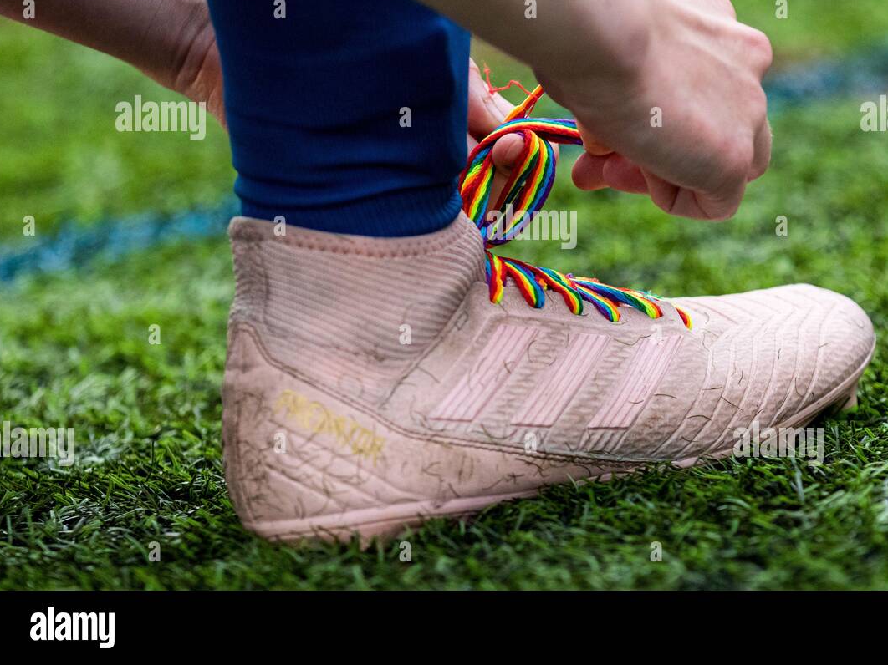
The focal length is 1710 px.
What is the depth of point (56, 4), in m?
0.797
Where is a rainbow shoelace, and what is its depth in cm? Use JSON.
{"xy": [525, 209], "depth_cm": 78.5}
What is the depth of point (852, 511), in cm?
68.5
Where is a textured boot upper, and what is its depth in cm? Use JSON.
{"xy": [535, 355], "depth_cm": 72.4}
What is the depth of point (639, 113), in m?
0.637
